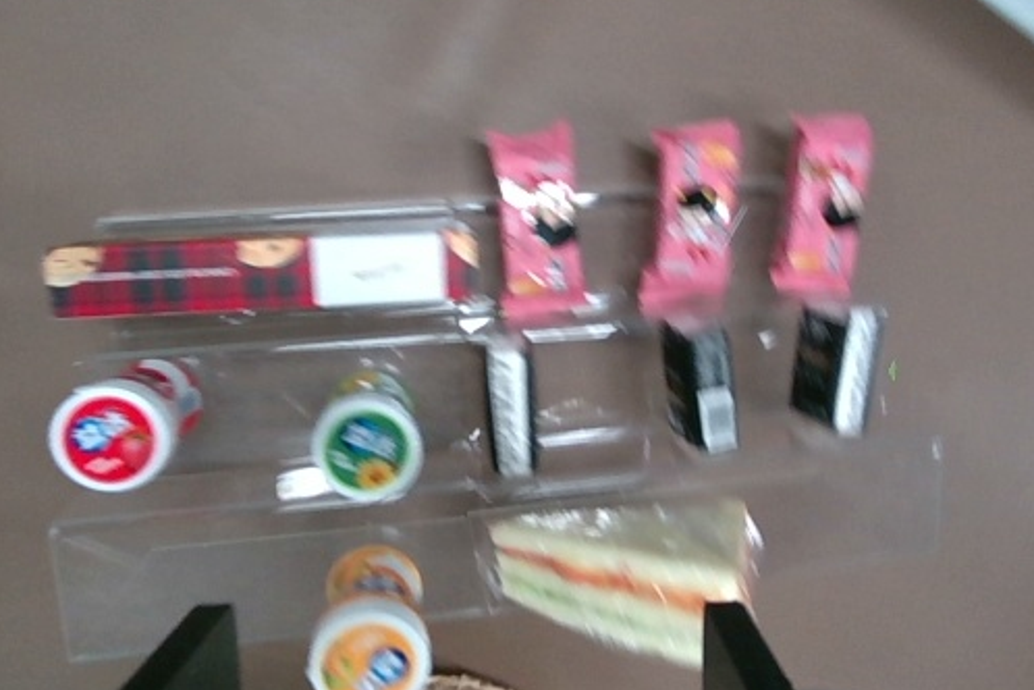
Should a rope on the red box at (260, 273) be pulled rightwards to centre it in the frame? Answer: Yes.
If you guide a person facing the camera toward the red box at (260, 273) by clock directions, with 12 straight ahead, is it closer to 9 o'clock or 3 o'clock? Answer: 3 o'clock.
